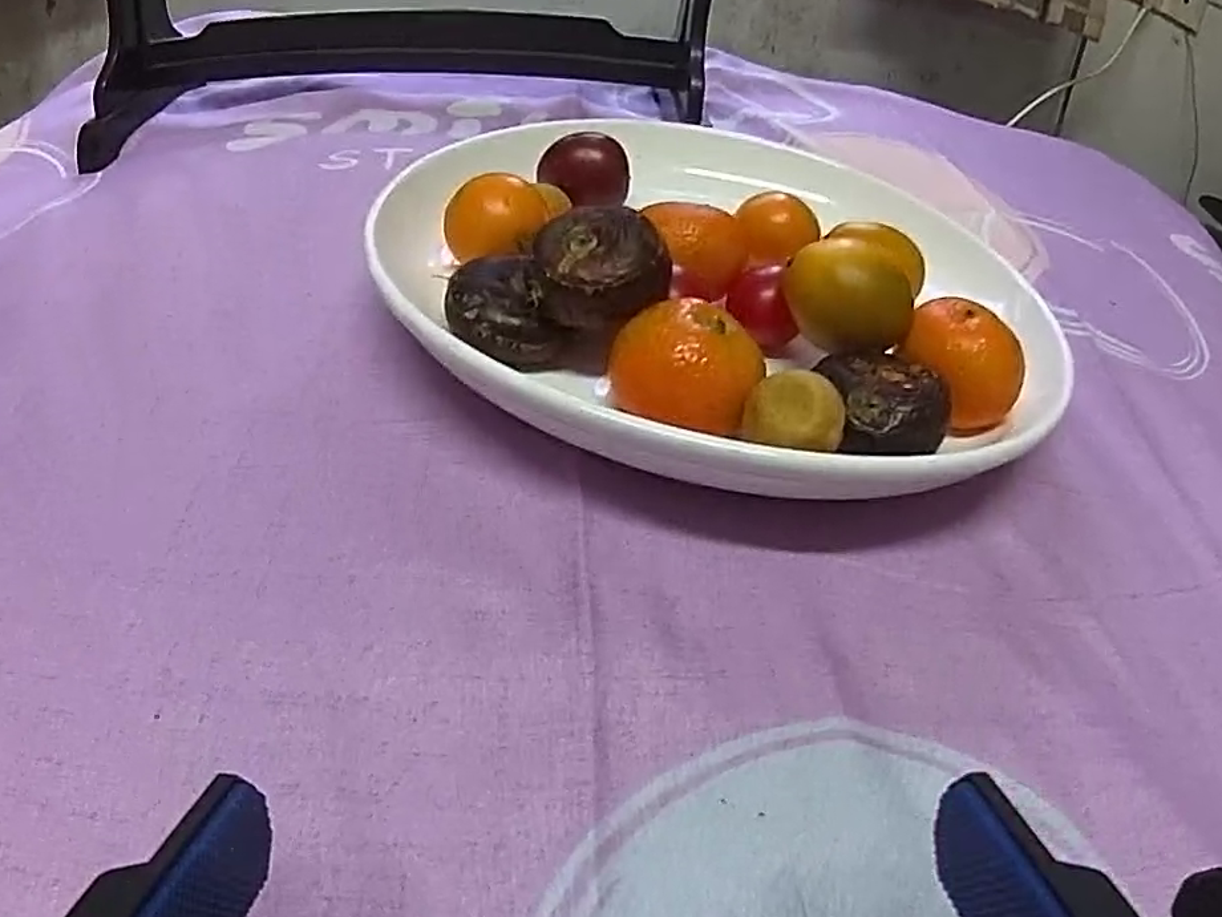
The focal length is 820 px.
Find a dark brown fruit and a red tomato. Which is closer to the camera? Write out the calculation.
Dark brown fruit: at (601, 255), depth ≈ 22.1 cm
Red tomato: at (756, 303), depth ≈ 26.0 cm
Compare the depths: 22.1 < 26.0
Answer: dark brown fruit
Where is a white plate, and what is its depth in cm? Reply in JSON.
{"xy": [696, 165], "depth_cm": 35.4}
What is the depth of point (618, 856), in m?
0.157
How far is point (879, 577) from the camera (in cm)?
21.6
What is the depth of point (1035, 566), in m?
0.228
